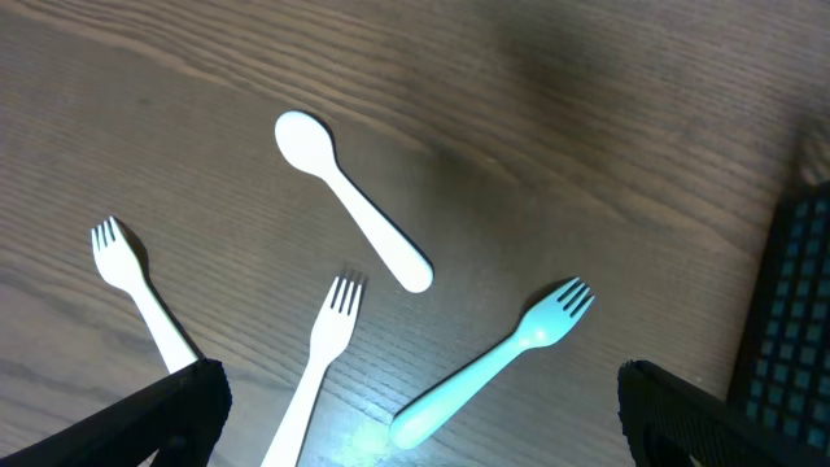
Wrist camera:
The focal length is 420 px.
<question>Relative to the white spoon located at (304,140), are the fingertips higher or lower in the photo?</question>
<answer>lower</answer>
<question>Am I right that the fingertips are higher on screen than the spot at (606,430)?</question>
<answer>yes</answer>
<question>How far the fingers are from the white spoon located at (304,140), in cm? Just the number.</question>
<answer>23.8</answer>
